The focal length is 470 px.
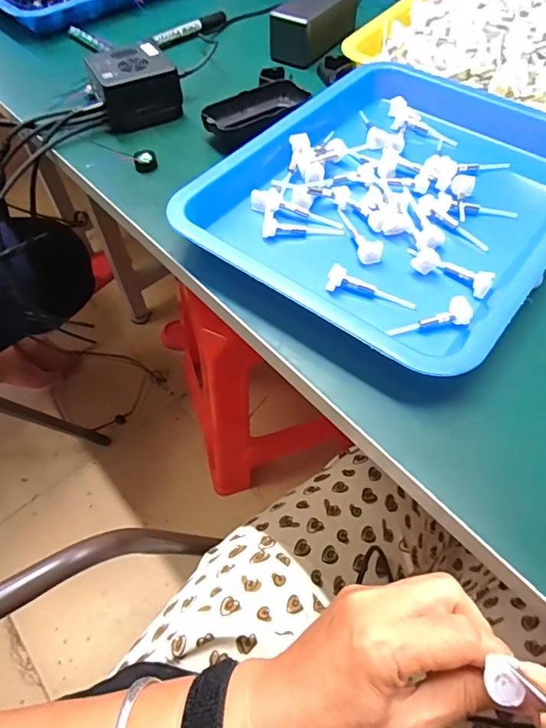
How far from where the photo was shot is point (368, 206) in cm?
39.9

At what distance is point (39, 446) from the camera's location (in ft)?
3.67

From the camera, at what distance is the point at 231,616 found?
41.7 centimetres

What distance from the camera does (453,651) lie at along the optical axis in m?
0.21

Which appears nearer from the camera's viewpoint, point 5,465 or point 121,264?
point 5,465

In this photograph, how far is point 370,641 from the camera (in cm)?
21.0

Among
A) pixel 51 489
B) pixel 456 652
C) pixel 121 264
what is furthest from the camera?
pixel 121 264

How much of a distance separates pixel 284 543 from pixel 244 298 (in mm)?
260

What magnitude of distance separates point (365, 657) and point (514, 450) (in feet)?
0.52

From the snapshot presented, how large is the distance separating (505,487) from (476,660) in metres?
0.10

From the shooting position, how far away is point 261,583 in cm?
44.1

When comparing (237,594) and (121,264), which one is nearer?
(237,594)

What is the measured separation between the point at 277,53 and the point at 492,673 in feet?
2.05

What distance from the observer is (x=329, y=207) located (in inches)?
15.94

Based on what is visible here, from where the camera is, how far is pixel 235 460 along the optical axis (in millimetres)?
946

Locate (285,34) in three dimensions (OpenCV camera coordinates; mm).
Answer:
(14, -377, 540)

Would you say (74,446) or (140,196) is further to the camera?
(74,446)

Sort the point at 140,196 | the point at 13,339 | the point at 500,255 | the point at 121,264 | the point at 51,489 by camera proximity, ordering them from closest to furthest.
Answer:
the point at 500,255, the point at 140,196, the point at 13,339, the point at 51,489, the point at 121,264

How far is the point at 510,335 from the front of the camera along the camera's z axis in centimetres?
34.0

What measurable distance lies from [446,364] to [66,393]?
1.03m

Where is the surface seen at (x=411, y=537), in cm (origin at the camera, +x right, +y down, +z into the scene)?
(15.4, 19.3, 52.3)

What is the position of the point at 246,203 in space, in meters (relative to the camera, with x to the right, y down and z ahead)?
(-0.023, -0.141, 0.415)

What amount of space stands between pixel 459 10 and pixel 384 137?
221 mm
